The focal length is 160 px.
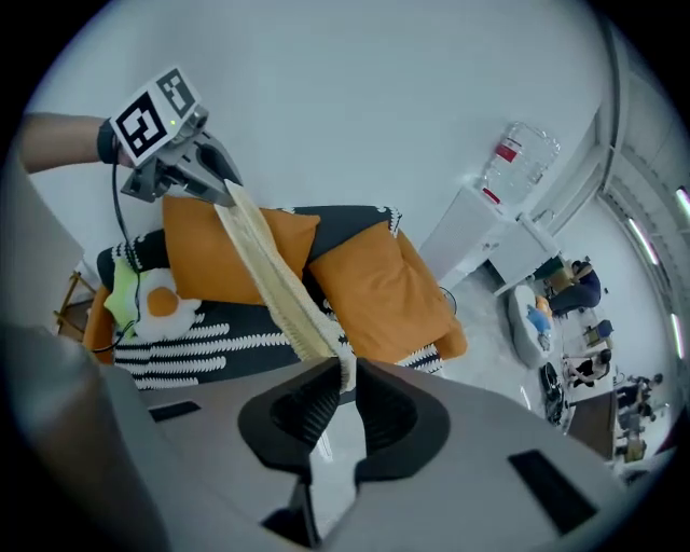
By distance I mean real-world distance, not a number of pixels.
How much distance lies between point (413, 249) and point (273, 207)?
26.45 inches

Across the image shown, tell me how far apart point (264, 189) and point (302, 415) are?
675mm

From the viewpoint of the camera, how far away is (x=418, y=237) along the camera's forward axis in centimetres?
105.3

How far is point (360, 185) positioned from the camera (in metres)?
0.640

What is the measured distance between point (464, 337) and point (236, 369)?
2.914ft

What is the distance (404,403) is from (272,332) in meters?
0.649

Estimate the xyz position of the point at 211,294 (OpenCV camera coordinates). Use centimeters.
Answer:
(-53.8, 7.0, 53.8)

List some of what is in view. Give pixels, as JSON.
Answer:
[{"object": "fried-egg plush", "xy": [162, 304]}]

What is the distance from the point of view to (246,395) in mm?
53

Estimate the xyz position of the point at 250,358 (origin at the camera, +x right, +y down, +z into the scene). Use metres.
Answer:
(-0.363, 0.306, 0.525)

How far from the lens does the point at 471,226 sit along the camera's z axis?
0.767 m

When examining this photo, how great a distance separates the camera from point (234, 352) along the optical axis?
1.720 ft

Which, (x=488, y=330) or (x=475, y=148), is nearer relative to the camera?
(x=475, y=148)

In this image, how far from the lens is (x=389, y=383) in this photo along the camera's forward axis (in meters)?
0.069

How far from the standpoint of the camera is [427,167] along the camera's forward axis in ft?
2.051

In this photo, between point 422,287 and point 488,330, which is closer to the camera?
point 422,287

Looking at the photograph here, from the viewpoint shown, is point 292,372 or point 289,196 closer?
point 292,372

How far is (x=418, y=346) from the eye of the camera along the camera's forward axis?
0.533 metres
